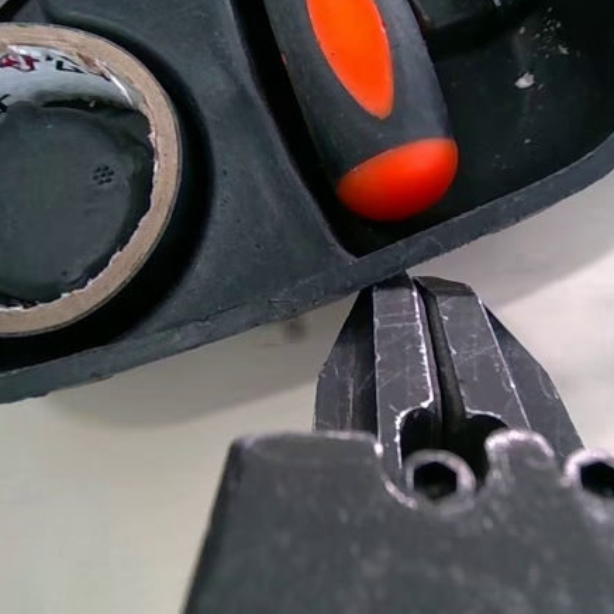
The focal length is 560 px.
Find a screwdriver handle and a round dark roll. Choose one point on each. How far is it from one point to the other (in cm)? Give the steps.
Screwdriver handle: pixel (361, 79), depth ≈ 10.1 cm
Round dark roll: pixel (42, 190), depth ≈ 11.1 cm
Difference across the image ≈ 6.6 cm
Depth difference = 11.1 - 10.1 = 1.0 cm
Total distance = √(difference across the image² + depth difference²) = √(6.6² + 1.0²) = 6.7 cm
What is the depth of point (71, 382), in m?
0.093
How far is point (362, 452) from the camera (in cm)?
5.3
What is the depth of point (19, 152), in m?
0.115
